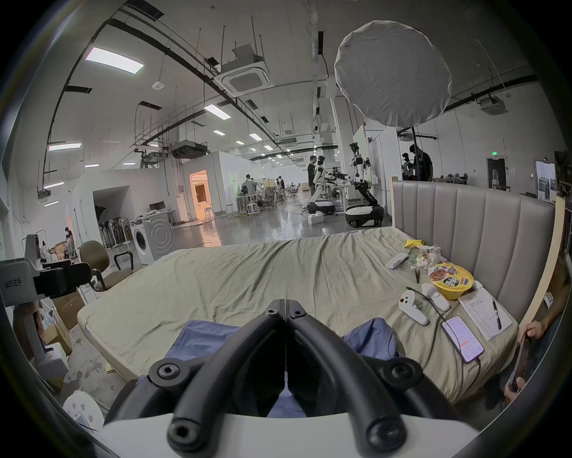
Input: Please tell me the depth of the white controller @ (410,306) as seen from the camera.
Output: 0.38 m.
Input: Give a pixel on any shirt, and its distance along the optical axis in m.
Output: (201,338), 0.40 m
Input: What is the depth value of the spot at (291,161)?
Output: 7.27 m.
